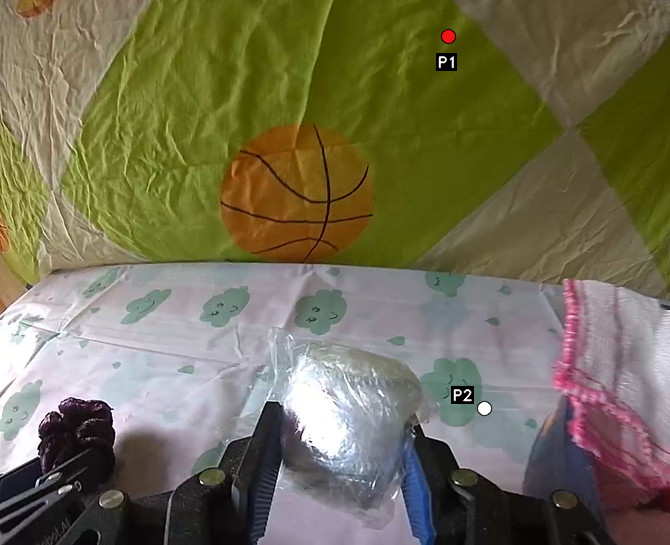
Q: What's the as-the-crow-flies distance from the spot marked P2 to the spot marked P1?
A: 27.6 cm
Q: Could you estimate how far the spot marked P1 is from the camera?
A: 21.7 cm
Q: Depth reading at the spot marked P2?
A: 19.1 cm
